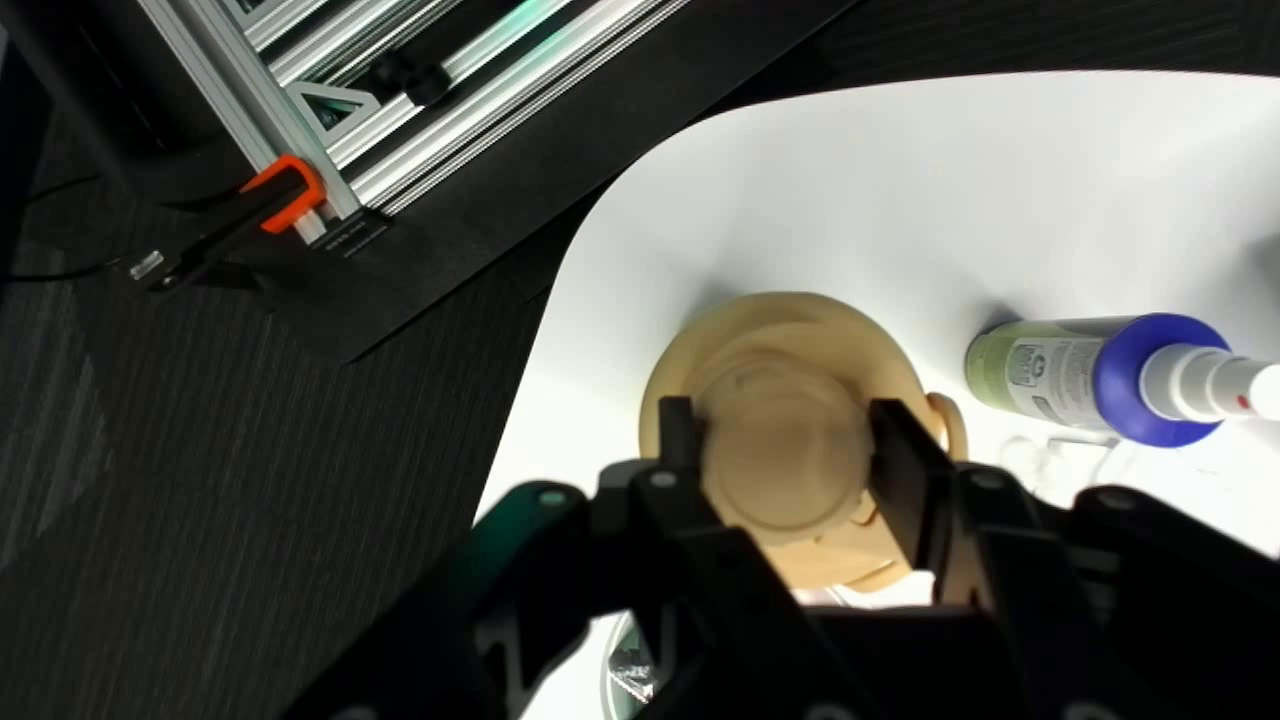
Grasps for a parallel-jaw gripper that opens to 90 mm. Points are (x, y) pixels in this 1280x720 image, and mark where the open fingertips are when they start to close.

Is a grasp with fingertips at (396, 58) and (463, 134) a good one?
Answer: Yes

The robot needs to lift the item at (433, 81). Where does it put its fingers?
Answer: [[402, 121], [465, 63]]

